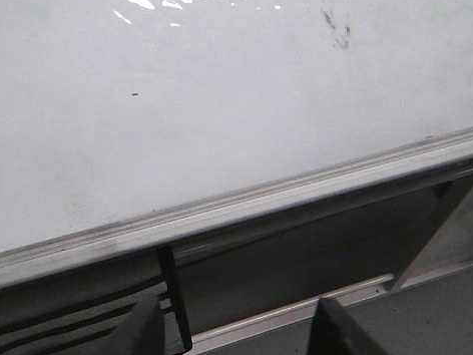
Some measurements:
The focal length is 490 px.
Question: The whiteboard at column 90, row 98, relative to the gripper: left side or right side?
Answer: left

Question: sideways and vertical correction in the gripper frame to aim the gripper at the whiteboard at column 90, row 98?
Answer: 71 millimeters to the left; 29 millimeters up

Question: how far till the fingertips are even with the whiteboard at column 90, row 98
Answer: 149 millimeters

